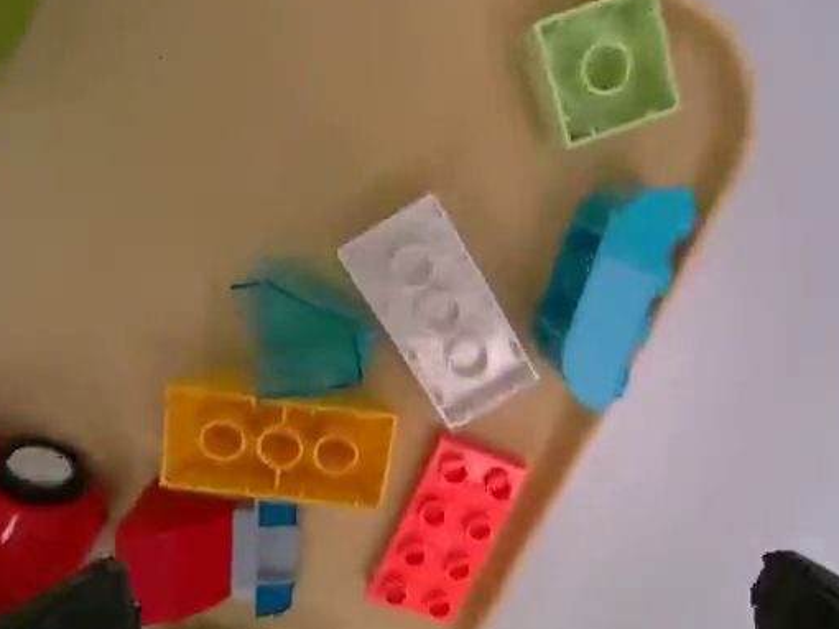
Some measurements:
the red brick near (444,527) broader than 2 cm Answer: yep
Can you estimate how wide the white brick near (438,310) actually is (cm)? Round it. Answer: ~3 cm
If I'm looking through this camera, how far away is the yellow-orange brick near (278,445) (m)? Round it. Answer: ~0.18 m
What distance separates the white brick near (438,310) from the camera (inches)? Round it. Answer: ~7 in
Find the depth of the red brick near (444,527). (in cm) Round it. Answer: ~21 cm
